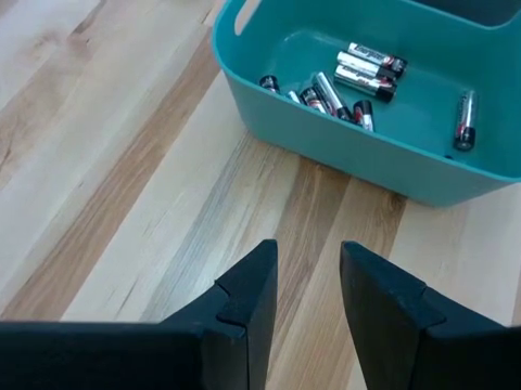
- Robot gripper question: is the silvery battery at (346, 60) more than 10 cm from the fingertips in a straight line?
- yes
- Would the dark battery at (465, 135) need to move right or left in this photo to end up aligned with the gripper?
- left
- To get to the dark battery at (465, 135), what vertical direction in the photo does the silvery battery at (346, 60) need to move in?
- down
